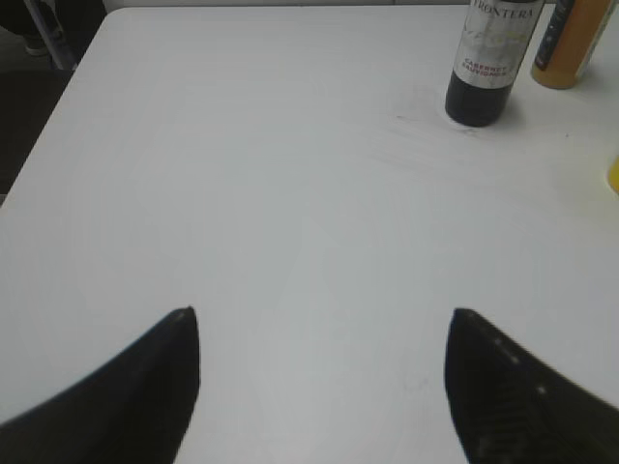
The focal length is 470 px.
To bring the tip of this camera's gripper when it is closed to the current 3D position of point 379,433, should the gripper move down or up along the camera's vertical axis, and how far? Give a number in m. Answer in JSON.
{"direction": "down", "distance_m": 0.102}

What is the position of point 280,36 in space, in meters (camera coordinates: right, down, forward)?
(-0.039, -0.228, 0.597)

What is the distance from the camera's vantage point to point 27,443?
0.212 ft

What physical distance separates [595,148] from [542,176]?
7.0 centimetres

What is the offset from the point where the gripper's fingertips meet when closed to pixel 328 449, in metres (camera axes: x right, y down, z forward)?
(0.008, 0.110, 0.173)

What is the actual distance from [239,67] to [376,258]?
305mm

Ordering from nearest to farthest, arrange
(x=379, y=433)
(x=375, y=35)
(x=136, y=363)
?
(x=136, y=363) < (x=379, y=433) < (x=375, y=35)

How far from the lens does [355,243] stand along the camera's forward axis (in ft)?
1.283

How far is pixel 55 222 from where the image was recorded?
0.412 m

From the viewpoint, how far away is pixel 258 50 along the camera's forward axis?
22.75 inches

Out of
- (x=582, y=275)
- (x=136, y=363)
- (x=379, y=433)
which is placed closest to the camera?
(x=136, y=363)

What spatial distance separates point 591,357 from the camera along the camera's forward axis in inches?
12.83

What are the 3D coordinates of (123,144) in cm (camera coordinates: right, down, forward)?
(-18.8, -7.3, 47.5)

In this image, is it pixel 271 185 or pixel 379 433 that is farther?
pixel 271 185

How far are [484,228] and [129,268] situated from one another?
0.292m

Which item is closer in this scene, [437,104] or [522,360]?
[522,360]

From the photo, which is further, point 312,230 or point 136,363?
point 312,230

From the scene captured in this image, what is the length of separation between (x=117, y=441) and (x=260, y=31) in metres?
0.596

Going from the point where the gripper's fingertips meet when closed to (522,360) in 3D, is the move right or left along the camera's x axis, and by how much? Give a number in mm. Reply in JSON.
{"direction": "right", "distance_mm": 38}

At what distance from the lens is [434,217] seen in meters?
0.406

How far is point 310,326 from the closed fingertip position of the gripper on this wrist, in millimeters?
229

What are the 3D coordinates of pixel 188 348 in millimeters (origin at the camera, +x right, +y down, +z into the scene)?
(-28, 30, 109)

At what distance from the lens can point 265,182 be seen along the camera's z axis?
1.436 feet

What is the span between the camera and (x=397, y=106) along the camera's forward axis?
503 mm

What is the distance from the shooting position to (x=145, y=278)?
1.229 ft

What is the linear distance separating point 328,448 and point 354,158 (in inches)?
10.17

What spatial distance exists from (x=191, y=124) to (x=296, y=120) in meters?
0.108
